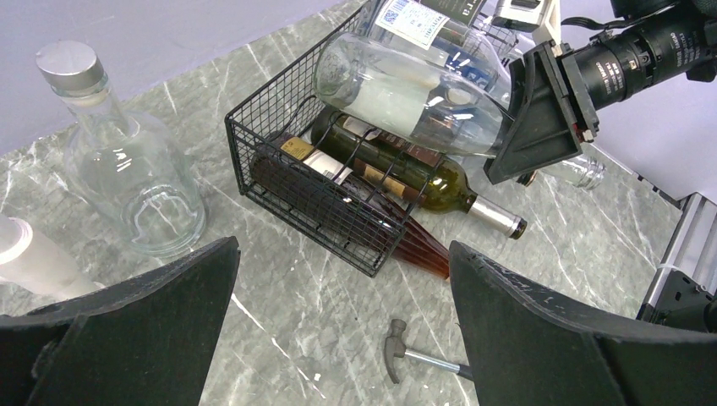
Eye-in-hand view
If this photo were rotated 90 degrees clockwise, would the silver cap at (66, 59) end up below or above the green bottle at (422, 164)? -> above
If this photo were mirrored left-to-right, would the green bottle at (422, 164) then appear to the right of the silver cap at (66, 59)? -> no
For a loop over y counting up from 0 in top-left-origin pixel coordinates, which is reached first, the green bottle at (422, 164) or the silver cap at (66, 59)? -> the silver cap
